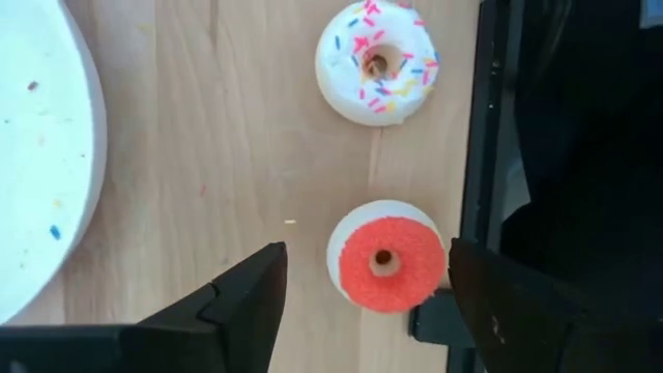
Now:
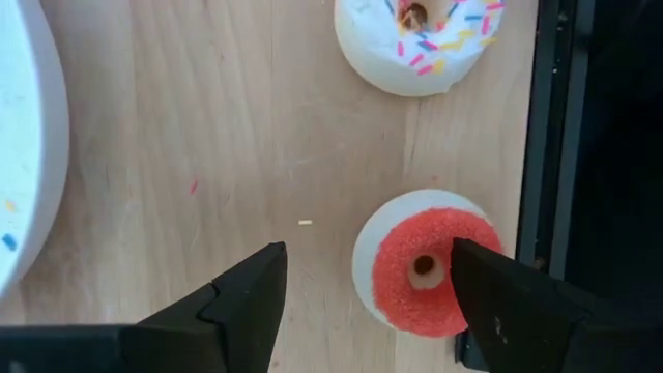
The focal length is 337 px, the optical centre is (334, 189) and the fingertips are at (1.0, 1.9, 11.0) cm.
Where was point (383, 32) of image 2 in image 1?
[349, 81]
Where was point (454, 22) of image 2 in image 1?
[403, 73]
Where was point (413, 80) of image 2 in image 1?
[372, 116]
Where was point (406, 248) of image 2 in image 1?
[367, 244]
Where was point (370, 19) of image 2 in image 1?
[339, 71]
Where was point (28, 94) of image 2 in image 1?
[78, 118]
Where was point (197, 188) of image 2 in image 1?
[205, 192]
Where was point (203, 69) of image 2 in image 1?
[211, 100]
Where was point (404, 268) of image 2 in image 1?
[366, 259]
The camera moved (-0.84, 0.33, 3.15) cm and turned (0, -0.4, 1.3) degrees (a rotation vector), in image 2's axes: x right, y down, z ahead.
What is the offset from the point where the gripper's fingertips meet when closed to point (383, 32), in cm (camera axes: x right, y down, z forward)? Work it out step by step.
Same point in image 1: (349, 81)
Lens distortion: small
With the camera's turn undone = (349, 81) rotated by (0, 0.4, -1.3) degrees = (349, 81)
Shift in y = 81 − 32 = 49 px
Pixels from centre = 81 − 189 = -108 px
Depth = (focal length × move down − pixels from centre × move ahead) / shift = (337 × 0.33 − (-108) × 3.15) / 49 = (111.21 − (-340.2)) / 49 = 451.41 / 49 = 9.2 cm
Right of the camera = (x − centre x) × depth / focal length = (383 − 334) × 9.2 / 337 = 1.3 cm
Down from the camera = (y − centre y) × depth / focal length = (32 − 189) × 9.2 / 337 = -4.3 cm
Offset = (right, down, depth) − fingertips = (1.3, -4.3, 9.2) − (1.0, 1.9, 11.0) = (0.3, -6.2, -1.8) cm
Would the fingertips close on that exact spot? no
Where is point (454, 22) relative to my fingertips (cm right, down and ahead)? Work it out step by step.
Same point in image 1: (403, 73)
Lens distortion: small
With the camera's turn undone = (403, 73) rotated by (0, 0.4, -1.3) degrees = (403, 71)
Shift in x = 403 − 454 = -51 px
Pixels from centre = 403 − 334 = 69 px
Depth = (focal length × move right − pixels from centre × move ahead) / shift = (337 × (-0.84) − 69 × 3.15) / (-51) = (-283.08 − 217.35) / (-51) = -500.43 / (-51) = 9.8 cm
Right of the camera = (x − centre x) × depth / focal length = (454 − 334) × 9.8 / 337 = 3.5 cm
Down from the camera = (y − centre y) × depth / focal length = (22 − 189) × 9.8 / 337 = -4.9 cm
Offset = (right, down, depth) − fingertips = (3.5, -4.9, 9.8) − (1.0, 1.9, 11.0) = (2.5, -6.8, -1.2) cm
Would the fingertips close on that exact spot? no
